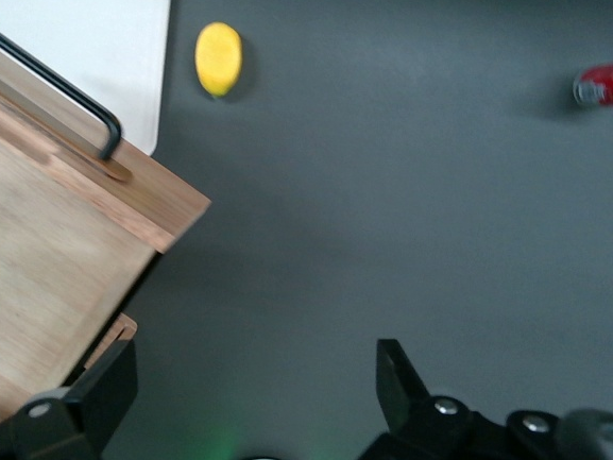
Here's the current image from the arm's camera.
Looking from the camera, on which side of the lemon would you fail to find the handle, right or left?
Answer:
right
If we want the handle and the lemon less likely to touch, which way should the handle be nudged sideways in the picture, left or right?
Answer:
left
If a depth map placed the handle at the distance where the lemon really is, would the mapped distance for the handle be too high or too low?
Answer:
too high
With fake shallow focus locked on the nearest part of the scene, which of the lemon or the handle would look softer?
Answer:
the lemon
